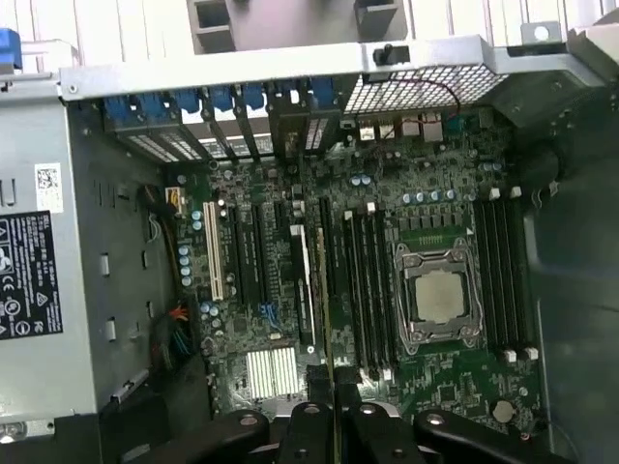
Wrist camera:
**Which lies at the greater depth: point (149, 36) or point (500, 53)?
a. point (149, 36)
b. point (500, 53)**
a.

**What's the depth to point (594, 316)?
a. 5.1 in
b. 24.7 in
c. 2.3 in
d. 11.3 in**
d.

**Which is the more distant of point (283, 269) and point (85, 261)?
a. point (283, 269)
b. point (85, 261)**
a.

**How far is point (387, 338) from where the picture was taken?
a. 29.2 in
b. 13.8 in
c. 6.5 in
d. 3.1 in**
b.

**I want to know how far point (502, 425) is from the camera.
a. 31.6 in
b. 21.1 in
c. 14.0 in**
c.

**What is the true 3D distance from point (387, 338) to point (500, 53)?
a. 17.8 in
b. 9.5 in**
b.

